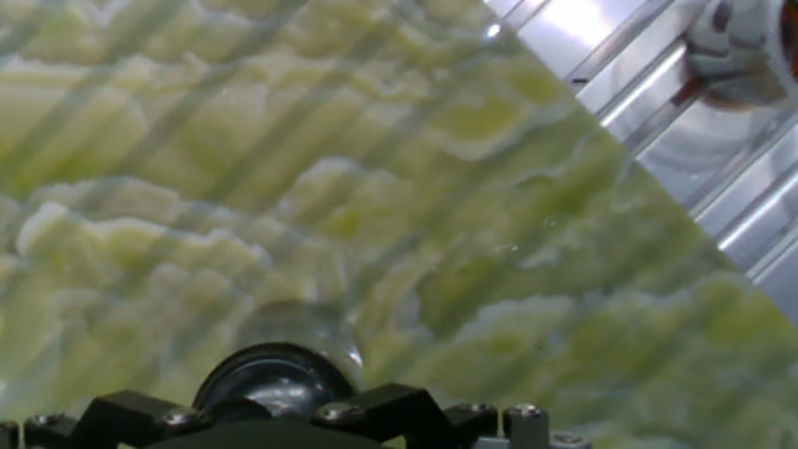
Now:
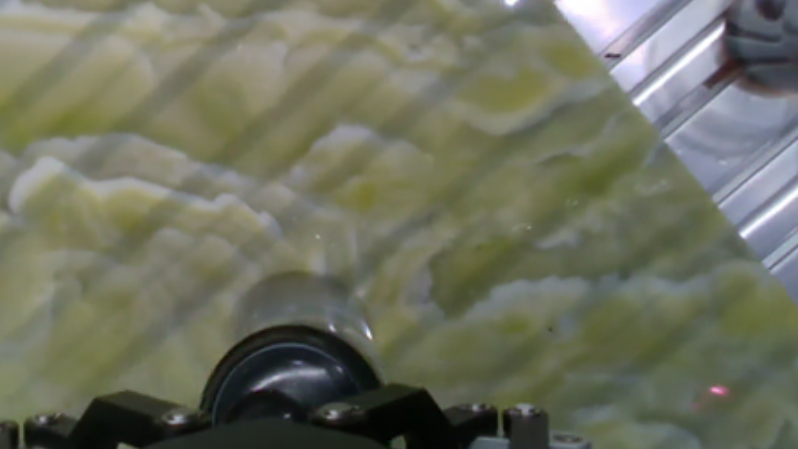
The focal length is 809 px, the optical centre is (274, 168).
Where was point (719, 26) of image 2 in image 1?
[680, 46]
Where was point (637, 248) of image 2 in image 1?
[617, 264]
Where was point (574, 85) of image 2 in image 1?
[542, 110]
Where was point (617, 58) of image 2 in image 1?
[583, 82]
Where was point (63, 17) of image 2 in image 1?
[60, 71]
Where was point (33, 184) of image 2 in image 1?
[38, 227]
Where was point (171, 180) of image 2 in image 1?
[166, 218]
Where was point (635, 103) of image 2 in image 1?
[603, 124]
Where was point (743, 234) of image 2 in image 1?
[721, 246]
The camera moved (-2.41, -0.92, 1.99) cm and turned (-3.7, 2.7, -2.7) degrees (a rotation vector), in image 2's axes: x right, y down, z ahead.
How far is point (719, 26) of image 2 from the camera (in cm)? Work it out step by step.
Match in image 1: (680, 46)
Lens distortion: small
Corrected for the turn = (680, 46) rotated by (3.7, -2.7, 2.7) degrees = (644, 14)
Shift in x = 644 − 719 = -75 px
Pixels from centre = 644 − 274 = 370 px
Depth = (focal length × move right − pixels from centre × move ahead) / shift = (809 × (-2.41) − 370 × 1.99) / (-75) = (-1949.69 − 736.3) / (-75) = -2685.99 / (-75) = 35.8 cm
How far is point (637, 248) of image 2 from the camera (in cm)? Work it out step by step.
Match in image 1: (617, 264)
Lens distortion: small
Corrected for the turn = (617, 264) rotated by (3.7, -2.7, 2.7) degrees = (567, 225)
Shift in x = 567 − 637 = -70 px
Pixels from centre = 567 − 274 = 293 px
Depth = (focal length × move right − pixels from centre × move ahead) / shift = (809 × (-2.41) − 293 × 1.99) / (-70) = (-1949.69 − 583.07) / (-70) = -2532.76 / (-70) = 36.2 cm
